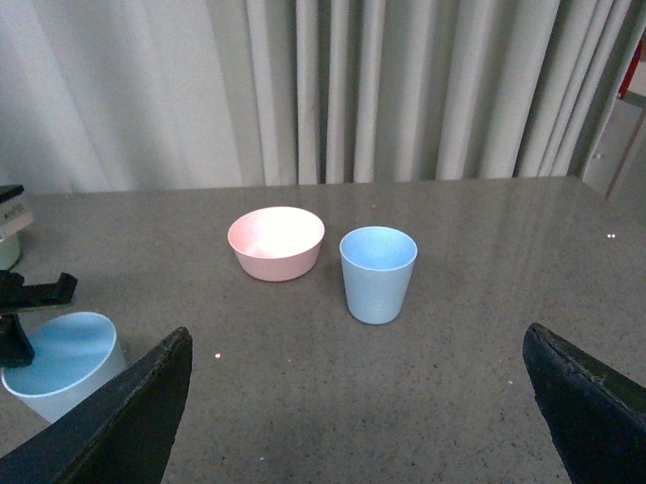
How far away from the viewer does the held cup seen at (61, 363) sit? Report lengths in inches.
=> 13.1 in
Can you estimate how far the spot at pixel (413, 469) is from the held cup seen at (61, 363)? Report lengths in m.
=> 0.298 m
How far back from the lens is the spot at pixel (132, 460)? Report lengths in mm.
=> 73 mm
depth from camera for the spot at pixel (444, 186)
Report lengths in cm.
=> 72.6 cm
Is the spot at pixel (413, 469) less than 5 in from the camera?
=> nope
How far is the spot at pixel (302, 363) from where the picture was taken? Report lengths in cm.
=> 38.7 cm
